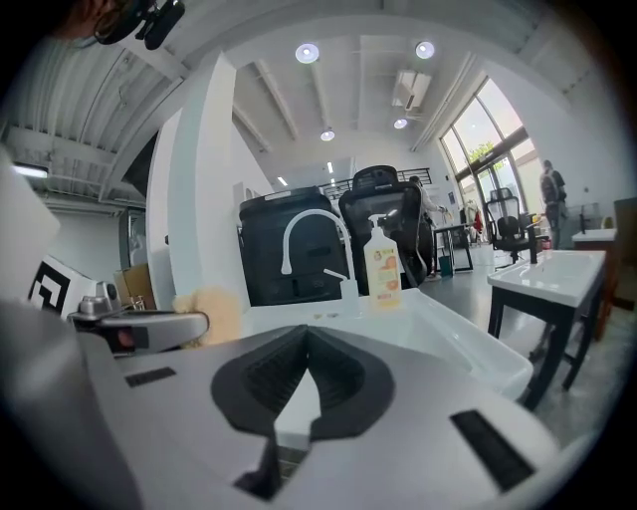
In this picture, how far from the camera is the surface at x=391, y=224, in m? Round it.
roughly 0.8 m
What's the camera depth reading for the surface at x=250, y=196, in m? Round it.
roughly 2.1 m
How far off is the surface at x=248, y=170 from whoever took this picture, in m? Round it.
roughly 2.4 m
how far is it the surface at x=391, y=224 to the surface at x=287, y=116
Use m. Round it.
roughly 5.5 m
